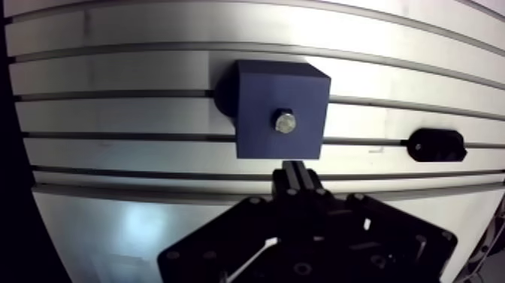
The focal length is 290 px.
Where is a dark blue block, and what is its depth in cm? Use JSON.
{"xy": [279, 84], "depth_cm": 22.3}
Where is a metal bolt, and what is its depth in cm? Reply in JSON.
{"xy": [285, 119], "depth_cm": 22.9}
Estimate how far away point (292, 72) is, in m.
0.232
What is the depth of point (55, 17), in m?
0.245
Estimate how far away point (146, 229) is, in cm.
35.1
